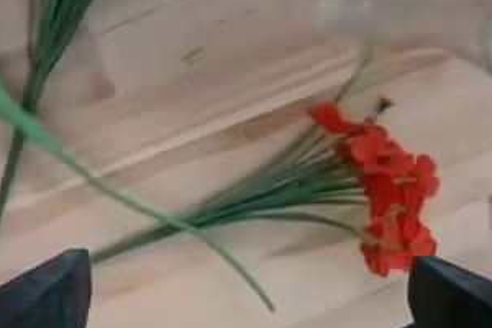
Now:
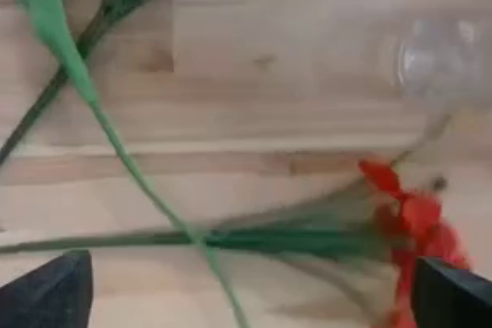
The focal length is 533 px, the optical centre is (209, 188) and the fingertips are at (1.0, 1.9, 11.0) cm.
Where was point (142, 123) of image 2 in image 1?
[104, 146]
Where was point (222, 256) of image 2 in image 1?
[212, 231]
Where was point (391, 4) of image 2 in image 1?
out of view
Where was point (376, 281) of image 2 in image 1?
[351, 206]
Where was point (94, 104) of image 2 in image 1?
[52, 147]
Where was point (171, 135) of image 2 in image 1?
[133, 147]
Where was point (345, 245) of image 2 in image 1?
[315, 188]
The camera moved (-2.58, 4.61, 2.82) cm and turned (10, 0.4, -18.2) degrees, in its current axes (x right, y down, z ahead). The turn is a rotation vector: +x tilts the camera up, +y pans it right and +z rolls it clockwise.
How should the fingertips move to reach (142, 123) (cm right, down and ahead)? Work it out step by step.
Match in image 1: (104, 146)
Lens distortion: small
Corrected for the turn = (104, 146) rotated by (-10, -0.4, 18.2) degrees = (104, 206)
Disparity in y = 206 - 123 = 83 px
Pixels from centre = 206 - 188 = 18 px
Depth = (focal length * move down - pixels from centre * move ahead) / disparity = (533 * 4.61 - 18 * 2.82) / 83 = (2457.13 - 50.76) / 83 = 2406.37 / 83 = 29.0 cm
Right of the camera = (x - centre x) * depth / focal length = (142 - 209) * 29.0 / 533 = -3.6 cm
Down from the camera = (y - centre y) * depth / focal length = (123 - 188) * 29.0 / 533 = -3.5 cm
Offset = (right, down, depth) - fingertips = (-3.6, -3.5, 29.0) - (1.0, 1.9, 11.0) = (-4.6, -5.4, 18.0) cm
Between the fingers? no
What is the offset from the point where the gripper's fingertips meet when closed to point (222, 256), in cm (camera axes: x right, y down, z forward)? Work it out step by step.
Match in image 1: (212, 231)
Lens distortion: small
Corrected for the turn = (212, 231) rotated by (-10, -0.4, 18.2) degrees = (179, 323)
Disparity in y = 323 - 256 = 67 px
Pixels from centre = 323 - 188 = 135 px
Depth = (focal length * move down - pixels from centre * move ahead) / disparity = (533 * 4.61 - 135 * 2.82) / 67 = (2457.13 - 380.7) / 67 = 2076.43 / 67 = 31.0 cm
Right of the camera = (x - centre x) * depth / focal length = (222 - 209) * 31.0 / 533 = 0.8 cm
Down from the camera = (y - centre y) * depth / focal length = (256 - 188) * 31.0 / 533 = 4.0 cm
Offset = (right, down, depth) - fingertips = (0.8, 4.0, 31.0) - (1.0, 1.9, 11.0) = (-0.2, 2.1, 20.0) cm
Between the fingers? no
